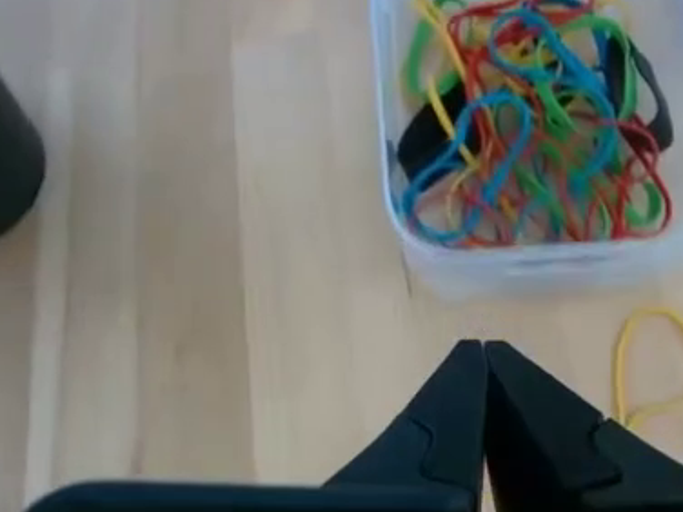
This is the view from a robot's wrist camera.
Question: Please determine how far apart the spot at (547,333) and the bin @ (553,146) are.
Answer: Just about 0.085 m.

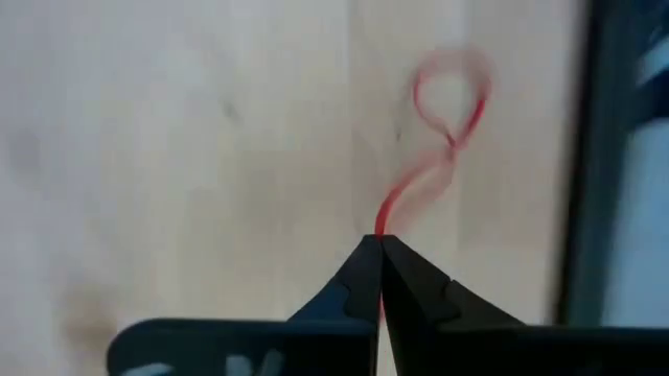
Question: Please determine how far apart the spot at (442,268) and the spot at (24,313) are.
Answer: Just about 0.185 m.

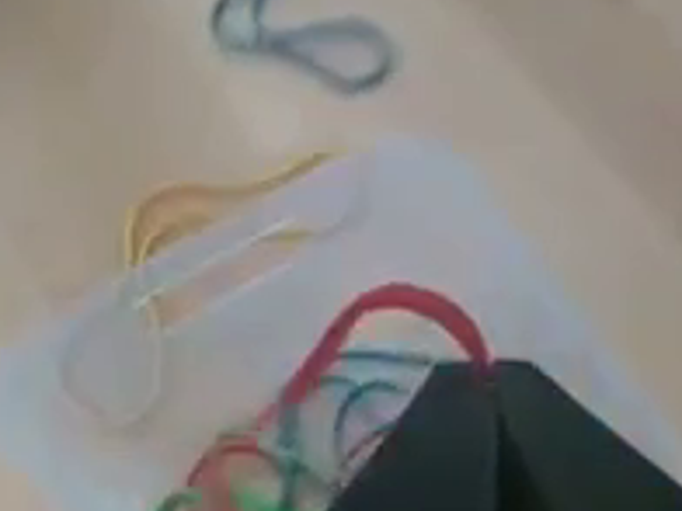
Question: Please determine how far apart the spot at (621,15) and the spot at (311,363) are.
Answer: Just about 0.180 m.

